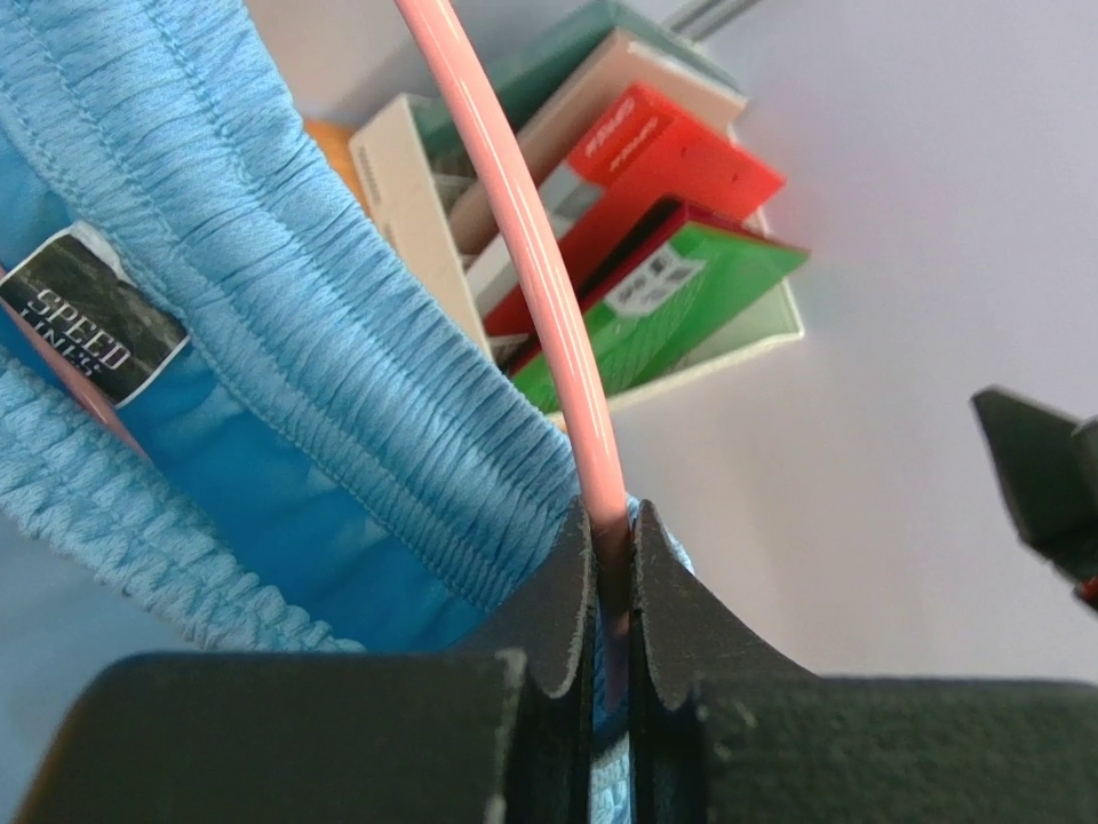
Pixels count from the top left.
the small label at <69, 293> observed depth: 13.7 centimetres.
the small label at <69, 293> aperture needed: 1.8 centimetres.
